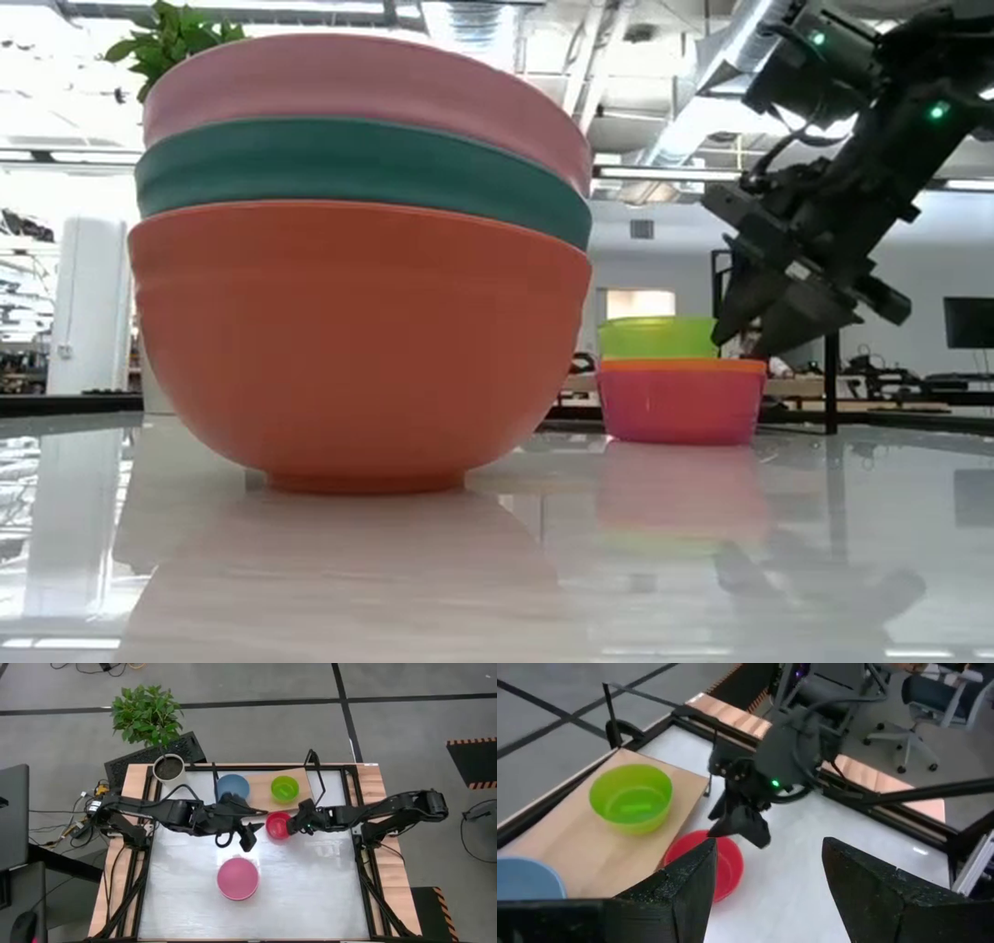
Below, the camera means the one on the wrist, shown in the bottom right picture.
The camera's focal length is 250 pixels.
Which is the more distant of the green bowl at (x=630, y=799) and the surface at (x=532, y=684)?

The surface at (x=532, y=684)

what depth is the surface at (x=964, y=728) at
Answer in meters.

2.001 m

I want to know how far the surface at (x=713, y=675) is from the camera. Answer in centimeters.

267.2 cm

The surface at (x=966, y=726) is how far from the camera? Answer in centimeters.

197.9 cm

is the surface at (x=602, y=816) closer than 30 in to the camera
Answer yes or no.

Yes

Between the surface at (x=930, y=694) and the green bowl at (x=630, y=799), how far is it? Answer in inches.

96.7 in

